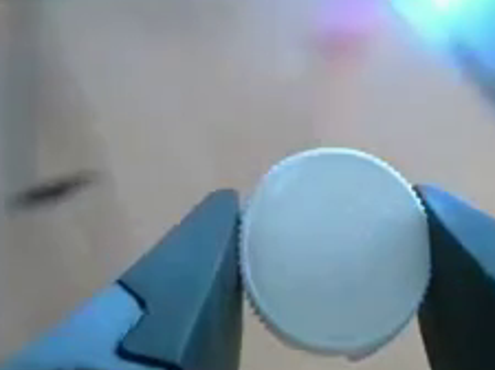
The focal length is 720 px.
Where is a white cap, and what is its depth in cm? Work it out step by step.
Position in the image: (335, 256)
Endpoints: (335, 148), (335, 353)
Apparent span = 353 - 148 = 205 px
Real span ≈ 2.6 cm
Depth = focal length · real span / apparent span = 720 · 2.6 / 205 = 9.1 cm
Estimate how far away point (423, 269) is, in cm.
9.1
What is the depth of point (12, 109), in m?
0.461
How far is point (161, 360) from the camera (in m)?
0.059
